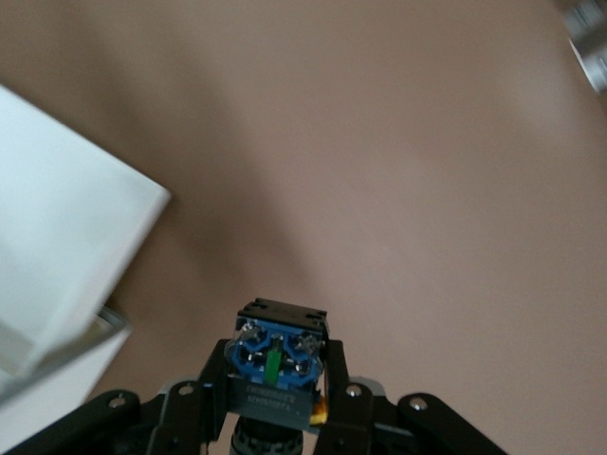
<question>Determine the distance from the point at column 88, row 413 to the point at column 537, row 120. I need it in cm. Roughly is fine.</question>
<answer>45 cm</answer>
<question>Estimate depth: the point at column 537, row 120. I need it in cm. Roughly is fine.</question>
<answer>38 cm</answer>
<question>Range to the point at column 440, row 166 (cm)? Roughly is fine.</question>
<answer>39 cm</answer>
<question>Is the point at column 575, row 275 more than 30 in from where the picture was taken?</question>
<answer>No</answer>
